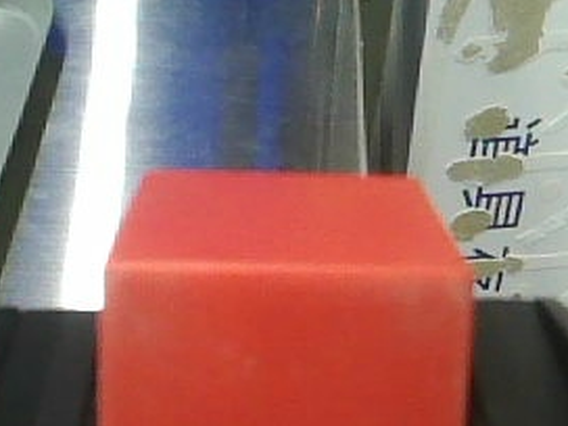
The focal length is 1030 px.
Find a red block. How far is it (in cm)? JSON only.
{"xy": [289, 312], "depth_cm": 9.0}
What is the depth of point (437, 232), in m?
0.10
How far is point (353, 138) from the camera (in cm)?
40.5
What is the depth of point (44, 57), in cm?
43.7
